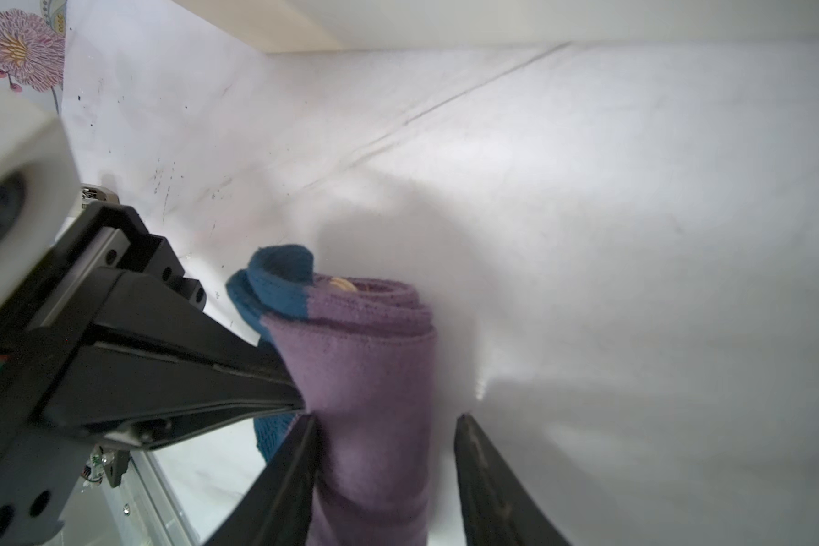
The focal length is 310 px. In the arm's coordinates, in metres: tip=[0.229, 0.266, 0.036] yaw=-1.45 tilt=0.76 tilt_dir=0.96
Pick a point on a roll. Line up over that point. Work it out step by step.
Roll: at (364, 368)
Going straight down, the gripper lands at: (381, 432)
Error right in the image ≈ 0.004 m
Error up in the image ≈ 0.022 m
Image right, in the arm's axes = (cos(yaw), sin(yaw)) = (cos(-1.45), sin(-1.45)) = (0.121, -0.993)
Image up, in the arm's axes = (-sin(yaw), cos(yaw)) = (0.993, 0.121)
Move = error right · image right + error up · image up = 0.004 · (0.121, -0.993) + 0.022 · (0.993, 0.121) = (0.022, -0.001) m
Goal = tip + move = (0.229, 0.266) + (0.022, -0.001) = (0.251, 0.265) m
Length of the move = √(0.022² + (-0.001)²) = 0.022 m
Lined up already (within 0.02 m)? 0.022 ≥ 0.02, so no
